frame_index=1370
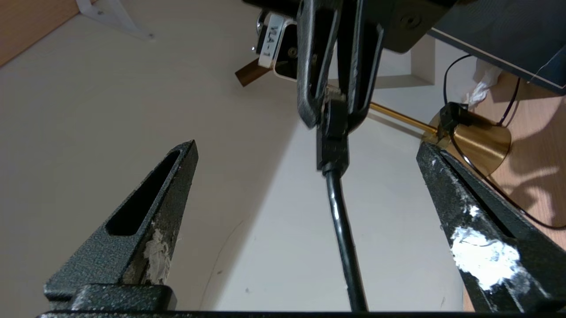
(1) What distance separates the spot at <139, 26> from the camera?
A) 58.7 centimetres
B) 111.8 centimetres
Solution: A) 58.7 centimetres
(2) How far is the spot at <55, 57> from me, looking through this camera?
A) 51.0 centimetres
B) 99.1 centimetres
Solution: A) 51.0 centimetres
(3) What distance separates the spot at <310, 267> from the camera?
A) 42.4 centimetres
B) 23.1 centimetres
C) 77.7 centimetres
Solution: A) 42.4 centimetres
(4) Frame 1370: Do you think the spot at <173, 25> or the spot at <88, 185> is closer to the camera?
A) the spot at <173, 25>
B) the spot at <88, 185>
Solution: B) the spot at <88, 185>
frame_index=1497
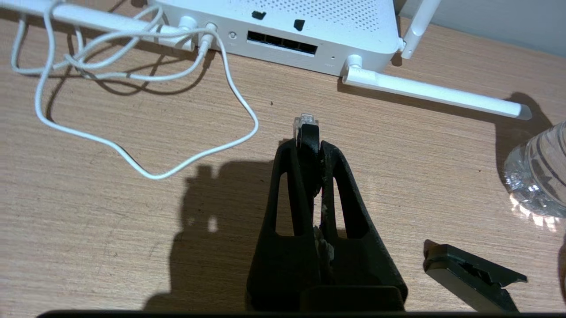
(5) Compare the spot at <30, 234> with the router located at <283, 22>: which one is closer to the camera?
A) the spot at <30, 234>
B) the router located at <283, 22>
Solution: A) the spot at <30, 234>
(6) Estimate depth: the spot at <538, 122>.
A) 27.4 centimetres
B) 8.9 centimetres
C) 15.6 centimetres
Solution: A) 27.4 centimetres
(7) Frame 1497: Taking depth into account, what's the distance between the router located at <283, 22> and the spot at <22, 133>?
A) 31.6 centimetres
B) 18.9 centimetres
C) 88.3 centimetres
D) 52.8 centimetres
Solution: B) 18.9 centimetres
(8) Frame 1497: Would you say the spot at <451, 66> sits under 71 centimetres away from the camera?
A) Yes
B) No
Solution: A) Yes
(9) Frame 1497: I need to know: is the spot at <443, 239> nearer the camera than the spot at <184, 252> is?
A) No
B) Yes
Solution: A) No
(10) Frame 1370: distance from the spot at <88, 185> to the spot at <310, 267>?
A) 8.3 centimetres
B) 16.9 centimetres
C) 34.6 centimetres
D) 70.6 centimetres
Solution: C) 34.6 centimetres
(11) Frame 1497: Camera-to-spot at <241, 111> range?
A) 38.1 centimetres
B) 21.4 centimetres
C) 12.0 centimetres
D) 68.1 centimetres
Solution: B) 21.4 centimetres
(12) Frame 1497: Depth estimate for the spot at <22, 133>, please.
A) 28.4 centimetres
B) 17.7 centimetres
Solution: B) 17.7 centimetres
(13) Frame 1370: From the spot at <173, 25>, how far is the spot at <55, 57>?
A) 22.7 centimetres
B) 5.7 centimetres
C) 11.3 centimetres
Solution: A) 22.7 centimetres
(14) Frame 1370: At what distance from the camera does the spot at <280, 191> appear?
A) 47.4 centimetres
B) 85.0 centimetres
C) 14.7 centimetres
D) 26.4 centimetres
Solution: A) 47.4 centimetres
